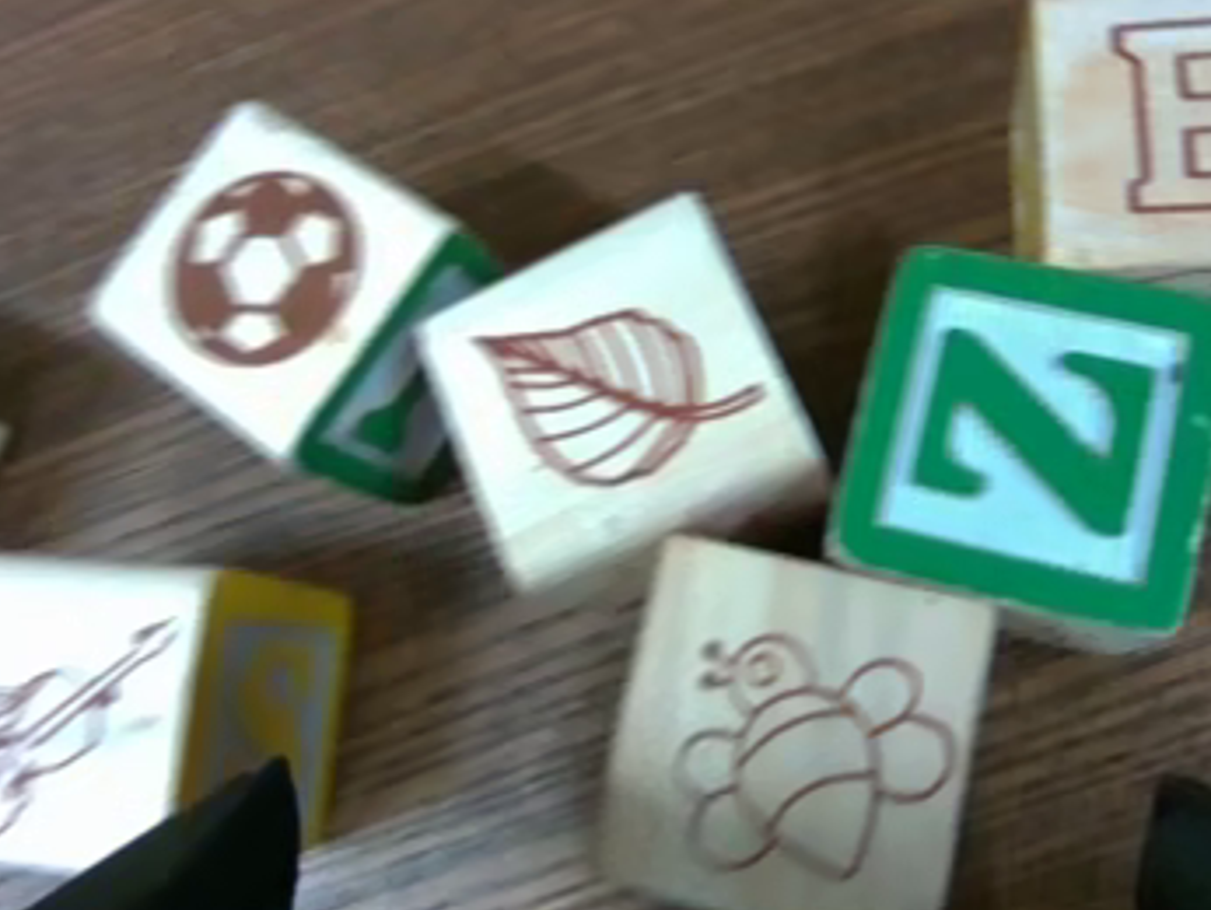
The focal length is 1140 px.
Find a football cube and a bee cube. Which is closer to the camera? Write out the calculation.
Football cube: at (274, 278), depth ≈ 12.4 cm
Bee cube: at (799, 740), depth ≈ 9.8 cm
Comparison: 9.8 < 12.4
Answer: bee cube
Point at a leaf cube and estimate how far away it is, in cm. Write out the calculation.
Location: (624, 386)
Edges: (471, 484), (766, 337)
Apparent size = √((766 − 471)² + (484 − 337)²) = 330 px
True size ≈ 3.2 cm
Distance from the camera = focal length × true size ÷ apparent size = 1140 × 3.2 ÷ 330 = 11.1 cm
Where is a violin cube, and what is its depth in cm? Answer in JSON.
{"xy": [64, 705], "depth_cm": 11.4}
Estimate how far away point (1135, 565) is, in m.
0.097
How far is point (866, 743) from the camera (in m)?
0.098
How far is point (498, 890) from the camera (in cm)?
13.1
